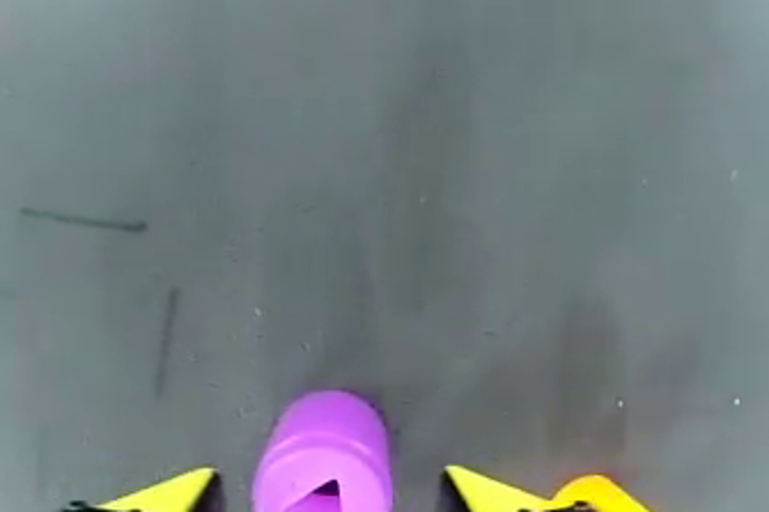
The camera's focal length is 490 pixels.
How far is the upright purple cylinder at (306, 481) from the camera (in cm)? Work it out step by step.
Actual size ≈ 3.0 cm
Edge pixels: (253, 481), (391, 481)
Size in the image = 391 - 253 = 138 px
Depth = focal length × actual size / size in the image = 490 × 3.0 / 138 = 10.7 cm
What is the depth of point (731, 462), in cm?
13.8
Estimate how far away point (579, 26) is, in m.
0.142
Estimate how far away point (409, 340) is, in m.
0.144
